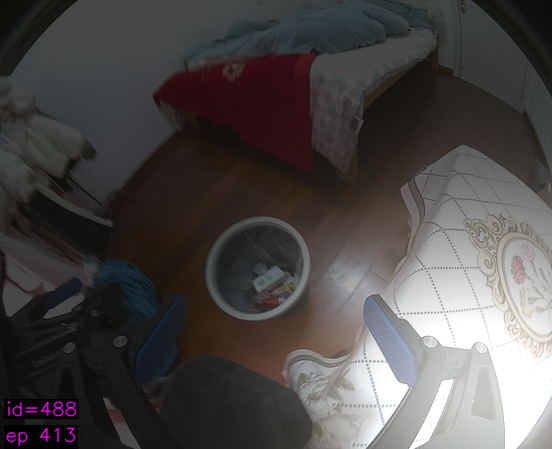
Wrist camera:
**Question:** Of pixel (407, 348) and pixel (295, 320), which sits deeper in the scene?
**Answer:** From the camera's viewpoint, the farther of pixel (407, 348) and pixel (295, 320) is pixel (295, 320).

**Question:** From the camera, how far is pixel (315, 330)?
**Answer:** Looking through the camera, pixel (315, 330) is about 0.615 m away.

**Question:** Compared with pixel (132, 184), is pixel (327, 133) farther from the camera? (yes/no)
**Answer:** no

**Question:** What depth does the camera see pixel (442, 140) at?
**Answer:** The distance from the camera to pixel (442, 140) is 0.797 m.

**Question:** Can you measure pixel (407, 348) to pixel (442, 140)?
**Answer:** Going straight from pixel (407, 348) to pixel (442, 140) covers 1.260 m.

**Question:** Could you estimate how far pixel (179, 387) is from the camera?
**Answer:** The distance from the camera to pixel (179, 387) is 0.182 m.

